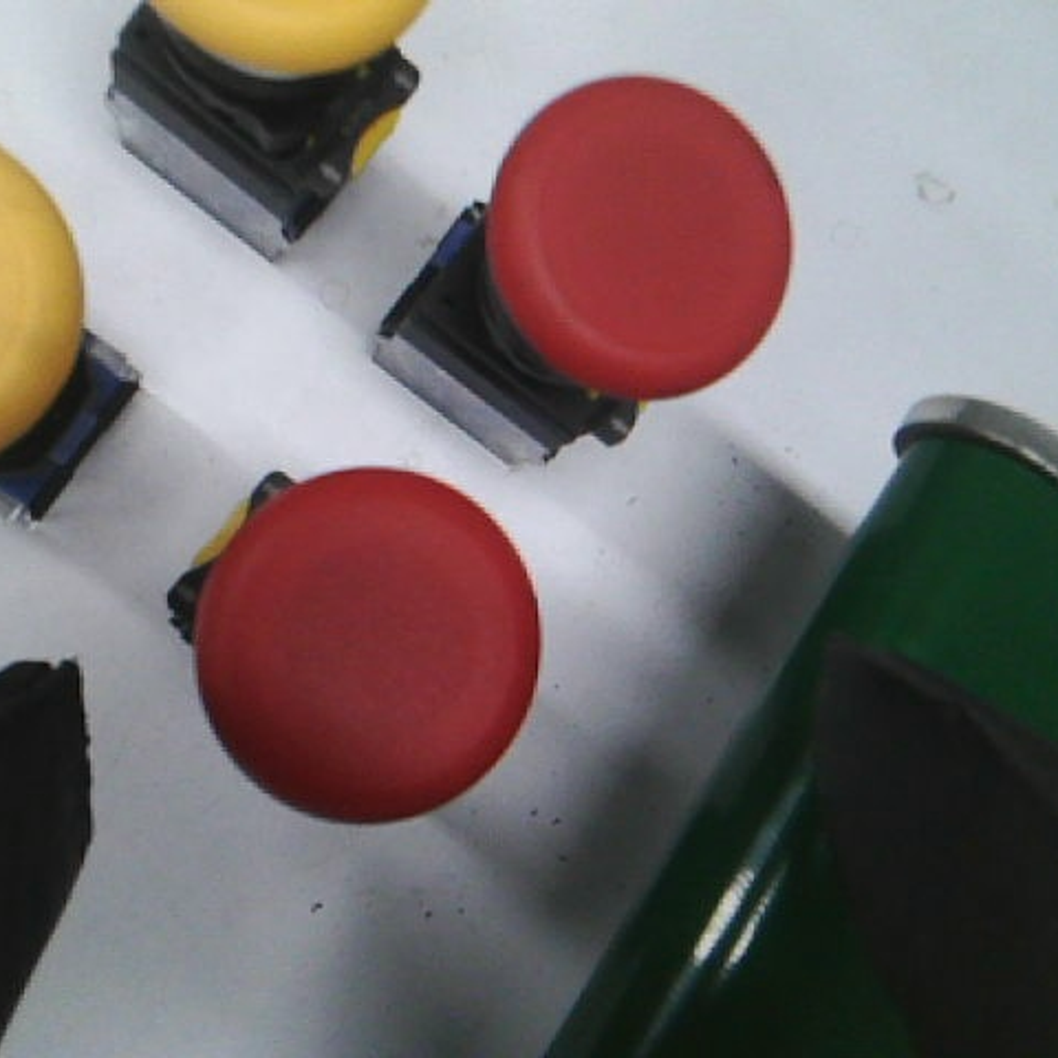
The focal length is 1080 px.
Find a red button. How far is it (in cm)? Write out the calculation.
Pixel: (369, 607)
Edges: (366, 470), (366, 821)
Span in pixels = 821 - 470 = 351 px
Real span ≈ 3.8 cm
Distance from the camera = focal length × real span / span in pixels = 1080 × 3.8 / 351 = 11.7 cm
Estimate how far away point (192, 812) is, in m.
0.182
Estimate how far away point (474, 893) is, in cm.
19.2
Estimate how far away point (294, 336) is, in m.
0.194
